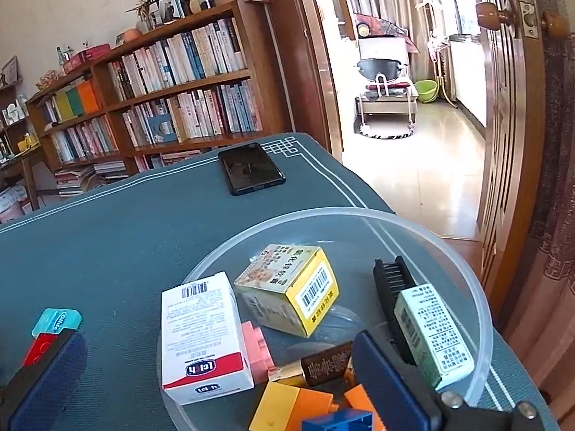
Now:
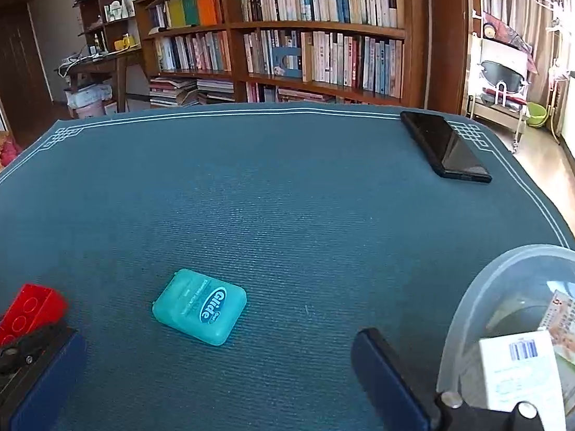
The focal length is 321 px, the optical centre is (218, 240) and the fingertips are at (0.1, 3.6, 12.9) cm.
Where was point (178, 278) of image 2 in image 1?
[44, 313]
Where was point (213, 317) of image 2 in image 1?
[59, 329]
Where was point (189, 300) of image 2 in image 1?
[48, 323]
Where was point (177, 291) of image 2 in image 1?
[43, 320]
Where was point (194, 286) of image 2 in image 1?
[50, 315]
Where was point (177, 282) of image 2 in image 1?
[44, 315]
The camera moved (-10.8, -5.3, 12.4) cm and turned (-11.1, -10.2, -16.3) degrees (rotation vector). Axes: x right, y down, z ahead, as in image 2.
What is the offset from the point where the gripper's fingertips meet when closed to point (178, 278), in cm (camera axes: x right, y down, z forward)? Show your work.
Same point in image 1: (44, 313)
Lens distortion: too large to triangulate
Depth ≈ 20.2 cm
Right of the camera = (x - centre x) × depth / focal length = (178 - 218) × 20.2 / 321 = -2.5 cm
Down from the camera = (y - centre y) × depth / focal length = (278 - 240) × 20.2 / 321 = 2.4 cm
From the fingertips = (right, down, depth) - fingertips = (-2.5, 2.4, 20.2) - (0.1, 3.6, 12.9) = (-2.6, -1.2, 7.3) cm
Between the fingers? no
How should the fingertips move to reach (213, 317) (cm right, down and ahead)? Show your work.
Same point in image 1: (59, 329)
Lens distortion: too large to triangulate
Depth ≈ 17.8 cm
Right of the camera = (x - centre x) × depth / focal length = (213 - 218) × 17.8 / 321 = -0.3 cm
Down from the camera = (y - centre y) × depth / focal length = (317 - 240) × 17.8 / 321 = 4.3 cm
From the fingertips = (right, down, depth) - fingertips = (-0.3, 4.3, 17.8) - (0.1, 3.6, 12.9) = (-0.4, 0.7, 4.9) cm
Between the fingers? no
